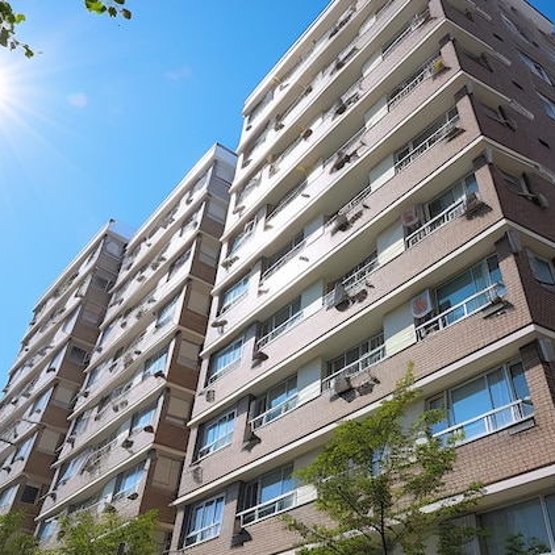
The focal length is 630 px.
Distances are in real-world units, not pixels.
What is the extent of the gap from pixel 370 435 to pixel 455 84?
11.9 meters

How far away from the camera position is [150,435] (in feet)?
82.3

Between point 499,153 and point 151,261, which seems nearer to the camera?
point 499,153

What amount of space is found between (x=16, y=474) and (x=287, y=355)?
2317 centimetres

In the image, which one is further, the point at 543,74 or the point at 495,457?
the point at 543,74

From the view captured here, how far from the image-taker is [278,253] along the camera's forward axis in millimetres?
24588

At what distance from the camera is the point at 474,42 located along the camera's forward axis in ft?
66.9

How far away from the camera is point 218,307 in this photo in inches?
1054

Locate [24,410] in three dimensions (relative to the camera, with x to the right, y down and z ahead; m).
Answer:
(-16.60, 8.73, 42.02)

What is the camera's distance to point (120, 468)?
85.6 ft

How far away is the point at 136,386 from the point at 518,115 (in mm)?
20231

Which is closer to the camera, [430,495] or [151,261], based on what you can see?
[430,495]

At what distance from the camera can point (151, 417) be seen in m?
26.5

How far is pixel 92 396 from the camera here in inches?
1336

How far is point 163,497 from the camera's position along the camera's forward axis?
23.6 metres

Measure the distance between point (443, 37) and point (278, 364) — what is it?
1203 cm

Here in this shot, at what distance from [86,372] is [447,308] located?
2818cm

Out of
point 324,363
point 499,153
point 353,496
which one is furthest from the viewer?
point 324,363

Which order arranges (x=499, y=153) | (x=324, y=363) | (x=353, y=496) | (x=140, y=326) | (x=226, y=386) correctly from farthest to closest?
(x=140, y=326)
(x=226, y=386)
(x=324, y=363)
(x=499, y=153)
(x=353, y=496)

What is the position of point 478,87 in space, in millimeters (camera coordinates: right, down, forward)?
(5883, -5579, 17954)

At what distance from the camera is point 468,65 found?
18.9 m

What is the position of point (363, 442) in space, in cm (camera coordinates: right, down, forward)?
(144, 274, 1047)

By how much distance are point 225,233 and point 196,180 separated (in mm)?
9627
